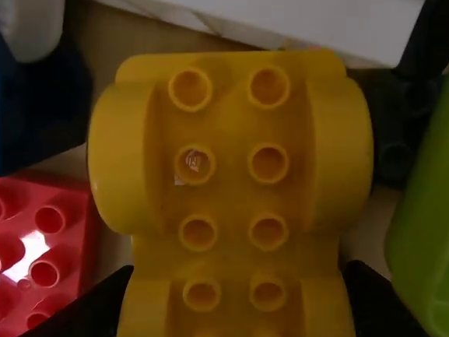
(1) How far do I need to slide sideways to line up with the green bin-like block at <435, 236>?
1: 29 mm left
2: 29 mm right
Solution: 2
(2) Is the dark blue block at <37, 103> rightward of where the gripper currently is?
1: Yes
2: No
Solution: 2
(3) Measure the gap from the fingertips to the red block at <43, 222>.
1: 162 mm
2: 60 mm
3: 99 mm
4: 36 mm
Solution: 2
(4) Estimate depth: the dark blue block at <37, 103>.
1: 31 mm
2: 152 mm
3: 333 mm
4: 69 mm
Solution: 4
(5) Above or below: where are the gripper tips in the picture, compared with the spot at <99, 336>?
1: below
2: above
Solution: 2
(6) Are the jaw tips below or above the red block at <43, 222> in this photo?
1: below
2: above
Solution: 1
